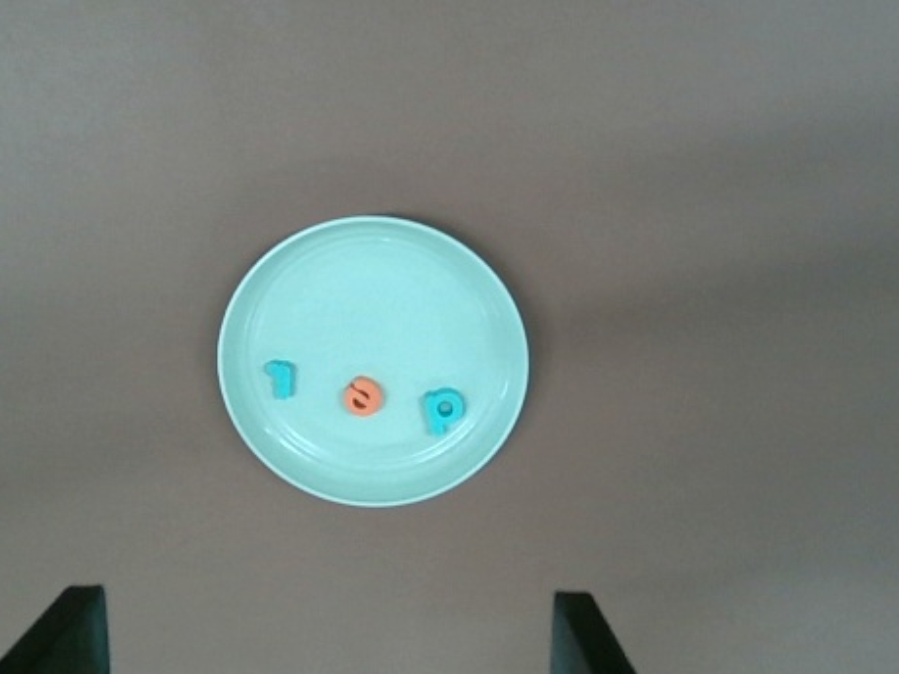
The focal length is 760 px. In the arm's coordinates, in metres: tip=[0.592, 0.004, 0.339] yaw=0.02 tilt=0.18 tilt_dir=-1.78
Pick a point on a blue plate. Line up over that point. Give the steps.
Blue plate: at (363, 300)
Spot straight below the gripper: (386, 272)
Offset right in the image ≈ -0.015 m
Offset up in the image ≈ -0.019 m
Image right, in the arm's axes = (cos(yaw), sin(yaw)) = (cos(0.02), sin(0.02)) = (1.000, 0.020)
Image up, in the arm's axes = (-sin(yaw), cos(yaw)) = (-0.020, 1.000)
Move = offset right × image right + offset up × image up = -0.015 × (1.000, 0.020) + (-0.019) × (-0.020, 1.000) = (-0.015, -0.019) m
New position = tip + move = (0.592, 0.004) + (-0.015, -0.019) = (0.577, -0.015) m
Length of the move = √((-0.015)² + (-0.019)²) = 0.024 m
Already lined up (within 0.02 m)? 0.024 ≥ 0.02, so no
